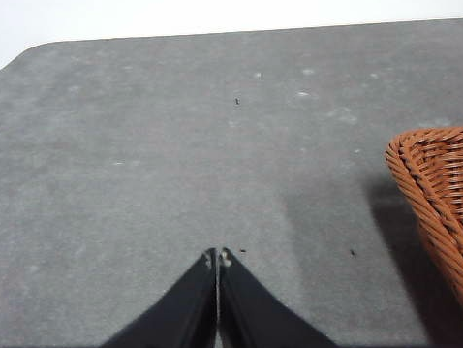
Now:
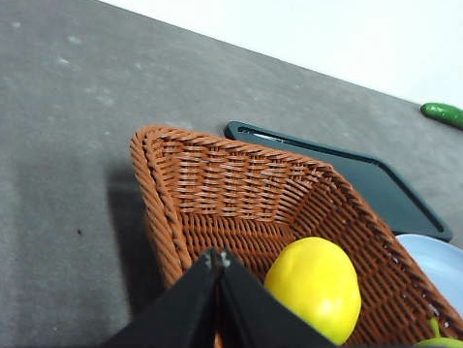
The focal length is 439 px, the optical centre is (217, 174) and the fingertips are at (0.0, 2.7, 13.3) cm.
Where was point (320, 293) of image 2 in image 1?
out of view
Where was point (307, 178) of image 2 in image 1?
out of view
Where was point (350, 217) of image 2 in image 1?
out of view
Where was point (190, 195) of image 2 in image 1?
out of view
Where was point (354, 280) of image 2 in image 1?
out of view
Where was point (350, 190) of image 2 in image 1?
out of view
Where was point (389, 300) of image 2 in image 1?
out of view
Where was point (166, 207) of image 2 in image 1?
[442, 217]
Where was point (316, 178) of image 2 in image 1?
out of view
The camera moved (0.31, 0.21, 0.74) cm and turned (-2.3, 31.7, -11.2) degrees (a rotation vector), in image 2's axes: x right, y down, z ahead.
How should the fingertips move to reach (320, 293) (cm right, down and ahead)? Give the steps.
Same point in image 1: out of view, so can't triangulate
Estimated depth: about 23.6 cm
Right of the camera = (x - centre x) * depth / focal length = (320 - 217) * 23.6 / 439 = 5.5 cm
Down from the camera = (y - centre y) * depth / focal length = (293 - 174) * 23.6 / 439 = 6.4 cm
Offset = (right, down, depth) - fingertips = (5.5, 6.4, 23.6) - (0.0, 2.7, 13.3) = (5.5, 3.7, 10.3) cm
Is that point where the fingertips would close? no
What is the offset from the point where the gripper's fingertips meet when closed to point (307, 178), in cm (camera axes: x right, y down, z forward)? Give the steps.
Same point in image 1: out of view, so can't triangulate
Estimated depth: about 38.2 cm
Right of the camera = (x - centre x) * depth / focal length = (307 - 217) * 38.2 / 439 = 7.8 cm
Down from the camera = (y - centre y) * depth / focal length = (178 - 174) * 38.2 / 439 = 0.3 cm
Offset = (right, down, depth) - fingertips = (7.8, 0.3, 38.2) - (0.0, 2.7, 13.3) = (7.8, -2.4, 24.9) cm
Is that point where the fingertips would close? no
